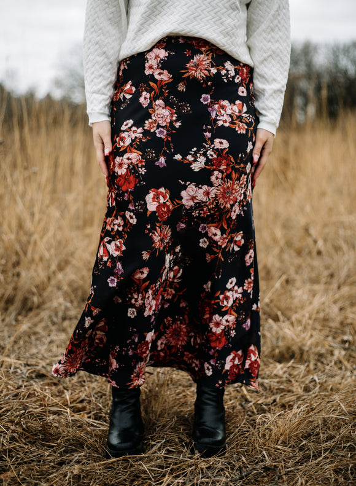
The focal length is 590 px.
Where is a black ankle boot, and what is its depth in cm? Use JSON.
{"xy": [209, 421], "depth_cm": 165.6}
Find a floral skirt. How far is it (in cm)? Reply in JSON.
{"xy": [175, 225], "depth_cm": 153.5}
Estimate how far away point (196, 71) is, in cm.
149.0
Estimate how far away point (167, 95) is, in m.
1.492
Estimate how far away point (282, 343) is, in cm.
226.8
